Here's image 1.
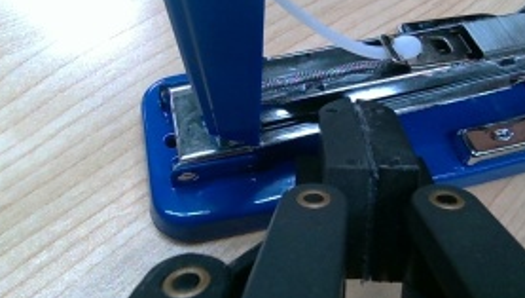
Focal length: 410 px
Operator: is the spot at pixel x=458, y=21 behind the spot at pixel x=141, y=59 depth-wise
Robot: no
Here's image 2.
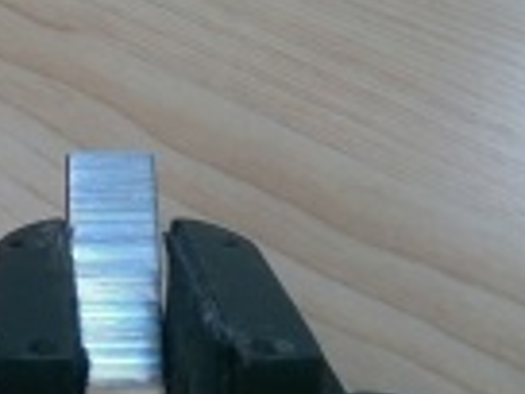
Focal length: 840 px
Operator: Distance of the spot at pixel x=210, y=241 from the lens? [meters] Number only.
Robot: 0.093
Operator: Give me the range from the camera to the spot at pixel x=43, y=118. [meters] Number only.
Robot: 0.182
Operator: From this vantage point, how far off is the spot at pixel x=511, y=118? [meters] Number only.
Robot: 0.203
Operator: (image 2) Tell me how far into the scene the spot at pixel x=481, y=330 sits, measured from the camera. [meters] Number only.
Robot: 0.167
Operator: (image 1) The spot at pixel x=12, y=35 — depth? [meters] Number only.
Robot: 0.150
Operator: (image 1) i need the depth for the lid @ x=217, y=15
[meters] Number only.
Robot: 0.067
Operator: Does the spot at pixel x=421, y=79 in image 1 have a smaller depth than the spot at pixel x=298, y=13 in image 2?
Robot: yes
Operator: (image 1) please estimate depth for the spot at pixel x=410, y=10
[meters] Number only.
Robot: 0.162
